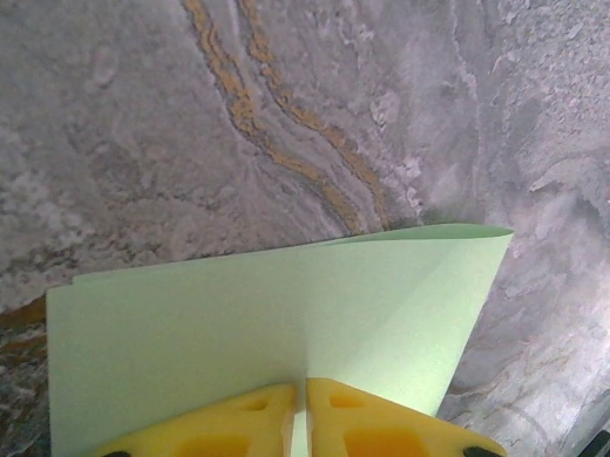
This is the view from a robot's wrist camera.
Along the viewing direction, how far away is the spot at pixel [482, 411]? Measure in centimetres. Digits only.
18.1
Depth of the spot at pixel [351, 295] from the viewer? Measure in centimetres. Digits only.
9.0
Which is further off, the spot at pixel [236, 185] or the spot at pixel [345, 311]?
spot at pixel [345, 311]
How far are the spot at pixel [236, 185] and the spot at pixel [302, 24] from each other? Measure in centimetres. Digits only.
2.3
